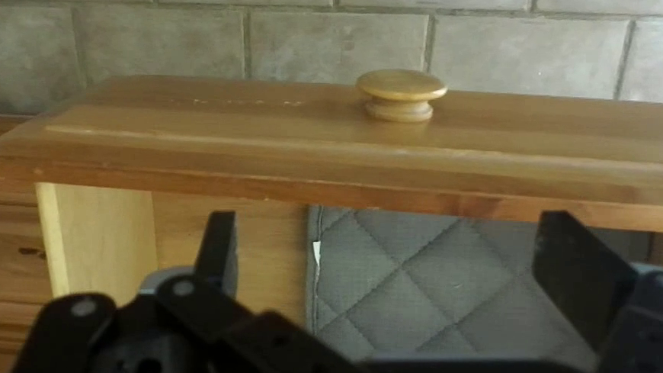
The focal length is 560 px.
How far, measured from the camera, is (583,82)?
92.5 centimetres

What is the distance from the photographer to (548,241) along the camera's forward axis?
0.520ft

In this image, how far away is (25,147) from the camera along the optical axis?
0.236 m

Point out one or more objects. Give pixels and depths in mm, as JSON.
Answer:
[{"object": "round wooden knob", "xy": [401, 96], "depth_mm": 267}]

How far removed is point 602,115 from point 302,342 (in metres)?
0.265

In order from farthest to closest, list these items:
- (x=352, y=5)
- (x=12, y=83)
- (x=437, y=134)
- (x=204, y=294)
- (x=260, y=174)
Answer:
(x=12, y=83) > (x=352, y=5) > (x=437, y=134) > (x=260, y=174) > (x=204, y=294)

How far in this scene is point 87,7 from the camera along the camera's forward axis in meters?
0.923

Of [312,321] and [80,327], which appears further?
[312,321]

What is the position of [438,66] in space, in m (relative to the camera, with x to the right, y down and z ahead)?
(0.174, -0.197, 0.926)

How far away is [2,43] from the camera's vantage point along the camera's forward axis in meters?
0.961

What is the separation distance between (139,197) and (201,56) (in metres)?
0.638

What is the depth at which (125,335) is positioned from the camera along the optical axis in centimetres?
10.8

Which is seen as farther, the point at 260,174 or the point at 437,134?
the point at 437,134

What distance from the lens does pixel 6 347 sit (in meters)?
0.481

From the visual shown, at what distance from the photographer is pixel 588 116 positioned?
11.93 inches

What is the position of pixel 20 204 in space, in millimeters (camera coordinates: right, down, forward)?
(-409, 23, 706)

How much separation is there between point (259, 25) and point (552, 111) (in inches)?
27.28

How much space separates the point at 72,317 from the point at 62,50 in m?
1.001
